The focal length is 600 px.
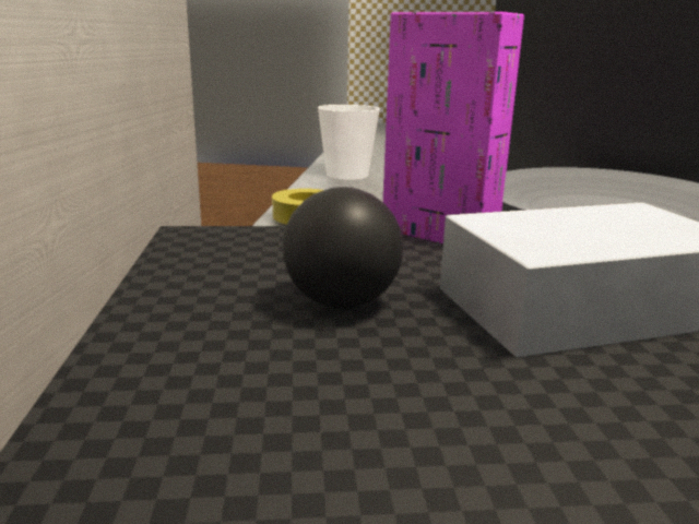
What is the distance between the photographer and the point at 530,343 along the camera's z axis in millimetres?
314

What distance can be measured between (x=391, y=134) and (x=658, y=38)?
0.36 m

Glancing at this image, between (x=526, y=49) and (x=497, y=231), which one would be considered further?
(x=526, y=49)

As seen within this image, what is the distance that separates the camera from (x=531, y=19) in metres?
0.71

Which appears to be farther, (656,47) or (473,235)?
(656,47)

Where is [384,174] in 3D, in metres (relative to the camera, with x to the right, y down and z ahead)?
(0.030, -0.073, 0.503)

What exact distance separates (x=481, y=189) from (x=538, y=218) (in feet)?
0.27

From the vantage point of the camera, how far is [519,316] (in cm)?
30.8

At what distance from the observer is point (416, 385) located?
288 millimetres

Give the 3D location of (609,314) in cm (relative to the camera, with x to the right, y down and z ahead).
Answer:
(14.0, 2.8, 32.3)

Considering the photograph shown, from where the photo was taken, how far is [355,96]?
1172 mm

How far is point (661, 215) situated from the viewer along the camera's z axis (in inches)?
15.43

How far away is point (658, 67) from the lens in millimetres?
652

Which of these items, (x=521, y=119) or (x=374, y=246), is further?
(x=521, y=119)

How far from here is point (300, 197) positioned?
563 mm

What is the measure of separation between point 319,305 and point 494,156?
0.18 meters

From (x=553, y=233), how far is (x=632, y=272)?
5.0 centimetres
